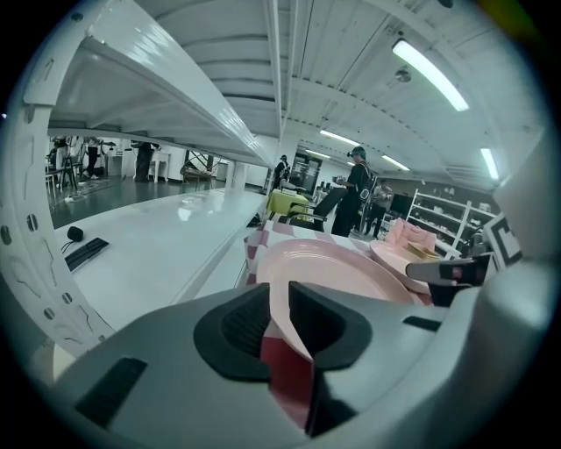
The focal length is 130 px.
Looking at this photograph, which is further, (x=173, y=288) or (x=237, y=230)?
(x=237, y=230)

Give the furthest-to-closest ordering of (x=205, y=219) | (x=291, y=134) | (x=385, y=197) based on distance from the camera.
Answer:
(x=291, y=134) → (x=385, y=197) → (x=205, y=219)

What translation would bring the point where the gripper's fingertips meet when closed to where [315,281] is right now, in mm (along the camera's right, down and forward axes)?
(54, 49, 94)

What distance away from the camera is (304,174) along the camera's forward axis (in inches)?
206.79

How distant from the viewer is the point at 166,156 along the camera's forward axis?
2.47m

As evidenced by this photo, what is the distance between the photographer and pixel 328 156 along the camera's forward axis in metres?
4.98

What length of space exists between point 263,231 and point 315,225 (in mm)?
1112

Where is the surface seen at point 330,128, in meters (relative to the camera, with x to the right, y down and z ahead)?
(1.652, -2.868, 3.493)

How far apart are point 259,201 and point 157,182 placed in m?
3.13

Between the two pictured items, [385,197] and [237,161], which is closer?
[237,161]

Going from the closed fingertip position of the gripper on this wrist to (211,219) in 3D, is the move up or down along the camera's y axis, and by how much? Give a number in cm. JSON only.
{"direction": "up", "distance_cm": 5.4}

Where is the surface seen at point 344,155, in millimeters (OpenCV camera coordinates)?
(2743, -2679, 4854)

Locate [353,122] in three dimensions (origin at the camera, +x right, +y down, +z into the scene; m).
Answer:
(1.962, -2.539, 2.690)

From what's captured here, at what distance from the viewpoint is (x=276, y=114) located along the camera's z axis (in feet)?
2.90

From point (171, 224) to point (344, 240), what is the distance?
657 millimetres

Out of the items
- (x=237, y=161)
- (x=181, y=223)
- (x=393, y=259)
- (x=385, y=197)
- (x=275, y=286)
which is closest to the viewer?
(x=275, y=286)

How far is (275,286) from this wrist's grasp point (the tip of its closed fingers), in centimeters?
7.3

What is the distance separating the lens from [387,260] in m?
0.33

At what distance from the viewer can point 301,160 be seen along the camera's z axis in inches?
200.61

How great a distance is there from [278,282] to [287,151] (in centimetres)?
558.8

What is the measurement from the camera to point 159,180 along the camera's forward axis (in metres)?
2.70

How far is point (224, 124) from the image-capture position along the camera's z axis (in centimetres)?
21.7

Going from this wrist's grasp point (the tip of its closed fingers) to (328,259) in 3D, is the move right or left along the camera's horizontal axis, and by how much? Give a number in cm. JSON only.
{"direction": "right", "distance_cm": 10.3}

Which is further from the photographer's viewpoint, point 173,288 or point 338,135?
point 338,135

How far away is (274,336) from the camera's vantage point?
10.9 cm

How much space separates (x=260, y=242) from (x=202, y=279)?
188mm

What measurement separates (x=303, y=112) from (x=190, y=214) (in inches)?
155.38
